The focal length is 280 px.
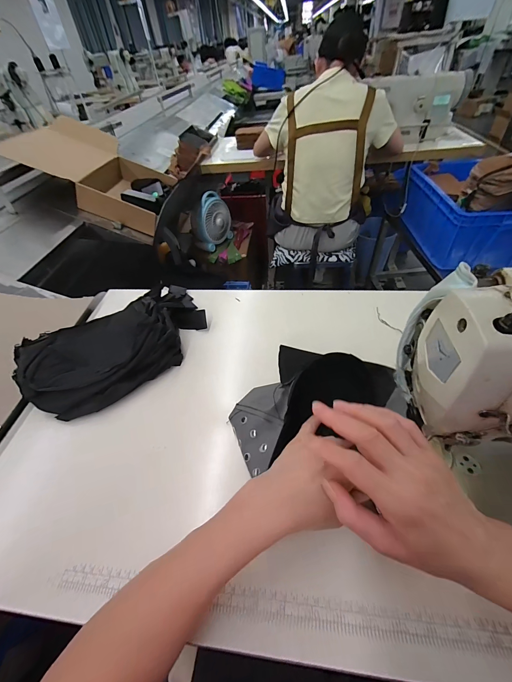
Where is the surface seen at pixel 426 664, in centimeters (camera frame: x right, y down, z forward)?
(14.2, 27.2, 23.0)

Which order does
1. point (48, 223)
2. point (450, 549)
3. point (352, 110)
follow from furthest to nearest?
1. point (352, 110)
2. point (48, 223)
3. point (450, 549)

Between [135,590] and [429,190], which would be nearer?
[135,590]

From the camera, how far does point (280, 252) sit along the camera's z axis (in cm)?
138.2

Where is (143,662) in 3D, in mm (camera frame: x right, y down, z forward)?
(-81, 233, 191)

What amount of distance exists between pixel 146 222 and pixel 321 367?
92.1cm

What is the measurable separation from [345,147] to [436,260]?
0.541 metres

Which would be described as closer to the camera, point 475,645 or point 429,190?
point 475,645

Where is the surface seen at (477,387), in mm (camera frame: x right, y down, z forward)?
(156, 34, 206)

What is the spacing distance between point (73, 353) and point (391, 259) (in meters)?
2.129

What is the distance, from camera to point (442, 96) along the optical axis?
1.397 metres

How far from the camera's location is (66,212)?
97.8cm

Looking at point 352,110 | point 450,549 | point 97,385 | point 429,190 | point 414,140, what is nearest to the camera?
point 450,549

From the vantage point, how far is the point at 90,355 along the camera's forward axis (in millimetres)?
457

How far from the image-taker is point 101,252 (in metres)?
1.380

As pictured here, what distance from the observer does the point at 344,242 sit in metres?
1.282

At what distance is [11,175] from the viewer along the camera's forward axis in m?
0.847

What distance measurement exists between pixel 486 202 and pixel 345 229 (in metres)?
0.460

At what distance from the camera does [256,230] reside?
1.921m

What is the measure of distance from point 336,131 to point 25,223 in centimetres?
110.8

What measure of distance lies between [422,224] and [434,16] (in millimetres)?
1199

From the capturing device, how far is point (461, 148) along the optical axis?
142.4 cm

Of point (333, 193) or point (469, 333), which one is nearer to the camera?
point (469, 333)
